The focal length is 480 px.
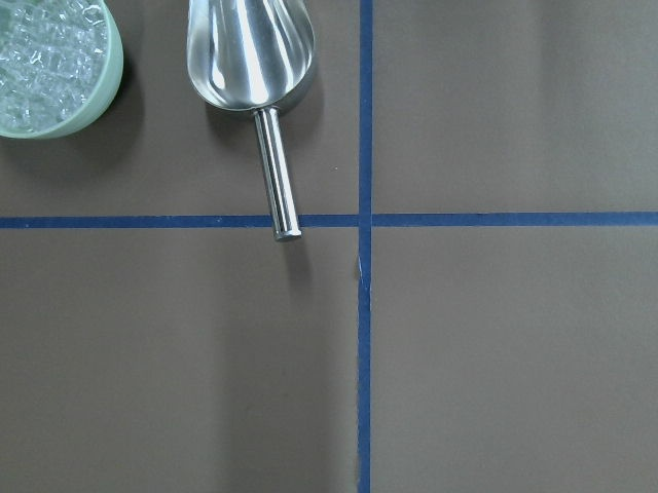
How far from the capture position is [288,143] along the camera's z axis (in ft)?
1.252

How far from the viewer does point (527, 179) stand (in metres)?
0.361

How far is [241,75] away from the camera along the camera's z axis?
14.22 inches

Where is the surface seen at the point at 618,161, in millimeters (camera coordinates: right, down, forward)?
(215, -62, 354)

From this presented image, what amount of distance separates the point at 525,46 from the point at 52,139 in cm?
39.3

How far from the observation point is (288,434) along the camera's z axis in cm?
37.5

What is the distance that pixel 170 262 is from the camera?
0.390 m

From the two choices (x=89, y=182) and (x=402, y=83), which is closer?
(x=402, y=83)

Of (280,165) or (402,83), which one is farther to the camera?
(402,83)

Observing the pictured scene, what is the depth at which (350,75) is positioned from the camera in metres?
0.378

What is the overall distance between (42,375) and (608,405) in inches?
17.71

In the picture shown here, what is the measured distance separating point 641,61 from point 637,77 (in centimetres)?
1.3

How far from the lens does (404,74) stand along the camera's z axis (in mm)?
373

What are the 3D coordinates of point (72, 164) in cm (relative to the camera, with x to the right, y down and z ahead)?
(-21.8, -6.8, 40.2)

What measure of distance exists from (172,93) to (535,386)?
0.369m

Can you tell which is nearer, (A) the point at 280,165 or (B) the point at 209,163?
(A) the point at 280,165

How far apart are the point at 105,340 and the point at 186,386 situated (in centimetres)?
7.9

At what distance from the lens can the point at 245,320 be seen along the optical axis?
38.1 centimetres

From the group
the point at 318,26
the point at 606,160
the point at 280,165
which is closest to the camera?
the point at 280,165

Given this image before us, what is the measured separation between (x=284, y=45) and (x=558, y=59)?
20.9 cm

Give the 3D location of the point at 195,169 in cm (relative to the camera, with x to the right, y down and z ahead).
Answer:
(-11.0, -6.2, 39.0)

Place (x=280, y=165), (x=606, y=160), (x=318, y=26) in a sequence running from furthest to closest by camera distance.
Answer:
(x=318, y=26) → (x=606, y=160) → (x=280, y=165)

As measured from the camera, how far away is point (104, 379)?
0.393 meters
